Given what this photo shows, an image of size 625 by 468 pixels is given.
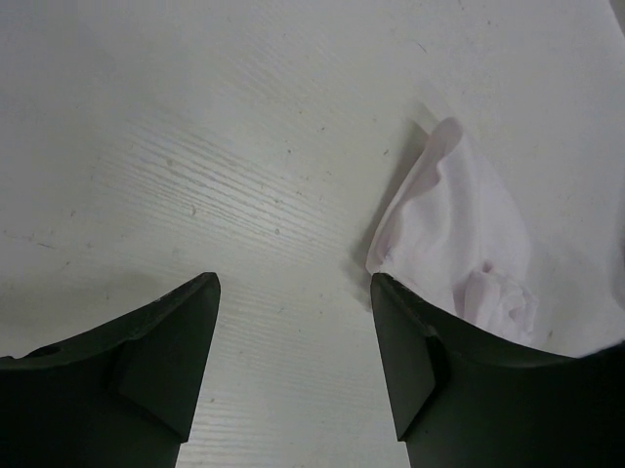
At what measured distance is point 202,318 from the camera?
13.1 cm

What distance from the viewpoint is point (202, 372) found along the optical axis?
0.430 feet

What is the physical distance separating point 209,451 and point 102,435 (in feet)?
0.493

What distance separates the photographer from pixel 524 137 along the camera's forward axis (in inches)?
14.66

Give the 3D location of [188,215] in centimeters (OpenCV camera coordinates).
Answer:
(-5.6, -1.1, 18.4)

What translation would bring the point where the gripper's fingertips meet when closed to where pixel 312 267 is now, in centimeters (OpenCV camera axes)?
(0.9, 0.0, 8.0)

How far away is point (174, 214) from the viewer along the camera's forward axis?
0.591 ft

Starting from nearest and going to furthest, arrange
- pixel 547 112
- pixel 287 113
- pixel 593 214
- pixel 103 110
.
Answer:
pixel 103 110, pixel 287 113, pixel 547 112, pixel 593 214

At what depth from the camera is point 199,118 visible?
0.184 metres

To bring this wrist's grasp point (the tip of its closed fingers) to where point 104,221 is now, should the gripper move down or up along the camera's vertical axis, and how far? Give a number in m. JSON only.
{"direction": "up", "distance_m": 0.024}

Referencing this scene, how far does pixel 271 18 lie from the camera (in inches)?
8.00

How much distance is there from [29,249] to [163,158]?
66 millimetres

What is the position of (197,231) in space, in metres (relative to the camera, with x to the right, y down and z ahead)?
(-0.053, -0.004, 0.187)

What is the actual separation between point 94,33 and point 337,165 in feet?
0.457

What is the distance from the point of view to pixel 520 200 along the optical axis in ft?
1.225

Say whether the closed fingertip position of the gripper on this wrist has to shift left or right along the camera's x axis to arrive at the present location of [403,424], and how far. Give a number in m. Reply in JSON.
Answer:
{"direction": "right", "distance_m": 0.032}

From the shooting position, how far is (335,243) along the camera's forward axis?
0.239 m

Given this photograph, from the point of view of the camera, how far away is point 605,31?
1.555ft

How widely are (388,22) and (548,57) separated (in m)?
0.244

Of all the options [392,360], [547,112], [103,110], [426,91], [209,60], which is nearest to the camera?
[392,360]

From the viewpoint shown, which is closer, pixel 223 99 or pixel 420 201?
pixel 223 99

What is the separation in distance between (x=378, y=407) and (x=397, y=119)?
0.672 ft

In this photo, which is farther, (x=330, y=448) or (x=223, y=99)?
(x=330, y=448)

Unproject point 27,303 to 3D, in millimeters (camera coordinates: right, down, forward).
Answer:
(-110, 26, 149)

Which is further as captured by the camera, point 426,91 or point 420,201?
point 426,91

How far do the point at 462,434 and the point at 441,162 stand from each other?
21.2 centimetres

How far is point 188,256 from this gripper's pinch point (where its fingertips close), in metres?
0.064
